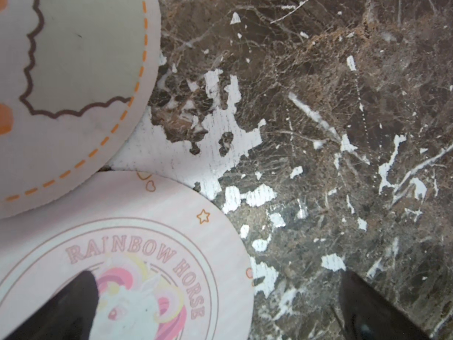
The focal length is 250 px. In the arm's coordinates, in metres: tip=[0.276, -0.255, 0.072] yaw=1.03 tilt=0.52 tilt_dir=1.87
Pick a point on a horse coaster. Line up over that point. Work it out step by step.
Horse coaster: pixel (119, 248)
Going straight down, the gripper lands at: (183, 222)
Error right in the picture ≈ -0.037 m
Error up in the picture ≈ -0.009 m
Picture right, in the arm's axes = (cos(yaw), sin(yaw)) = (cos(1.03), sin(1.03)) = (0.515, 0.857)
Picture up, in the arm's axes = (-sin(yaw), cos(yaw)) = (-0.857, 0.515)
Move = error right · picture right + error up · picture up = -0.037 · (0.515, 0.857) + (-0.009) · (-0.857, 0.515) = (-0.011, -0.036) m
New position = tip + move = (0.276, -0.255) + (-0.011, -0.036) = (0.265, -0.291) m
Length of the move = √((-0.011)² + (-0.036)²) = 0.038 m
Lined up to begin with (within 0.02 m)? 0.038 ≥ 0.02, so no
